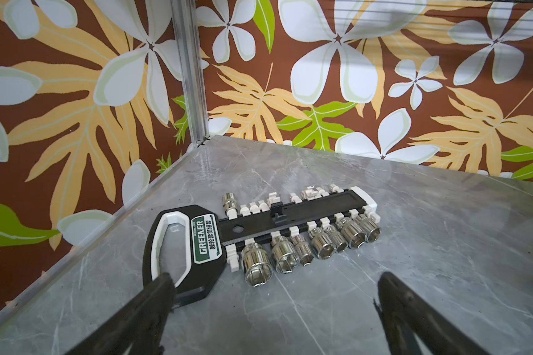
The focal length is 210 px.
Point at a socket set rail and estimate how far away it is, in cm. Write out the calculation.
Position in the image: (337, 215)
Endpoints: (143, 265), (376, 204)
Size in the image = √((376 − 143)² + (265 − 204)²) = 241 px
True size ≈ 31.7 cm
Depth = focal length × true size ÷ size in the image = 210 × 31.7 ÷ 241 = 27.6 cm
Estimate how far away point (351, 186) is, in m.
0.385
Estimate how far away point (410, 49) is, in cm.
39.9
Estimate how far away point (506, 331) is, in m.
0.204
